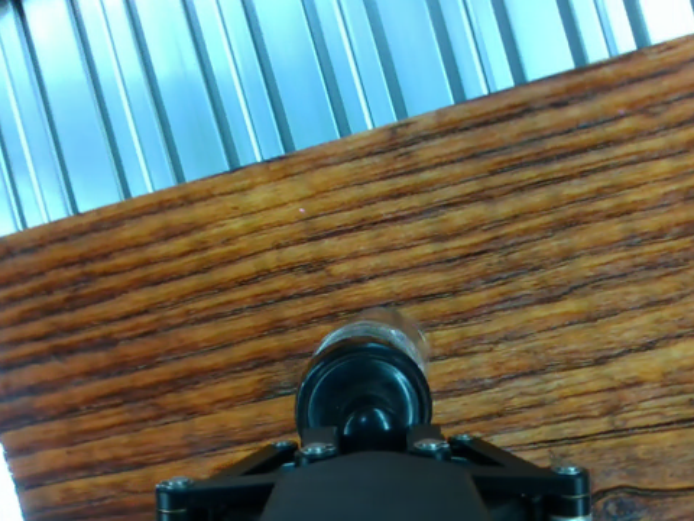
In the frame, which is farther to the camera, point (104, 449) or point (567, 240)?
point (104, 449)

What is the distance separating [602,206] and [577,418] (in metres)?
0.140

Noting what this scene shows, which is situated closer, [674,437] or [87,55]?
[674,437]

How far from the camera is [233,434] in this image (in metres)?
0.455

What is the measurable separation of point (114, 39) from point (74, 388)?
246mm

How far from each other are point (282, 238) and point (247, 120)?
0.084 metres

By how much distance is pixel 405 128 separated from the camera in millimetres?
436

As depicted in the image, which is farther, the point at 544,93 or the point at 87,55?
the point at 87,55

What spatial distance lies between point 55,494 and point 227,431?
5.28 inches

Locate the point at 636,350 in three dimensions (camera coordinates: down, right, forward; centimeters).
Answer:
(5.9, 18.8, 41.6)

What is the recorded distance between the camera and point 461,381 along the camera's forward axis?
1.419 ft

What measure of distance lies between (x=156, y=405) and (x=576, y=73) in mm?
361

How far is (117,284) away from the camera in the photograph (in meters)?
0.466

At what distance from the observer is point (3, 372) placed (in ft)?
1.571

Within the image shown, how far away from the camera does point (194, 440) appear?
459 millimetres

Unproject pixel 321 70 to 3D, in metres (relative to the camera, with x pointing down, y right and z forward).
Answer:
(-0.129, -0.017, 0.446)

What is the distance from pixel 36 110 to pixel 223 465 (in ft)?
0.924

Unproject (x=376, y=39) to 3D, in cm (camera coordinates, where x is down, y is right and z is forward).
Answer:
(-14.8, 2.0, 44.1)

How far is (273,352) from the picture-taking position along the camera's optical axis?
451 mm

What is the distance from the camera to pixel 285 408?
450 mm

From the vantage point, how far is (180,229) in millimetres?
460
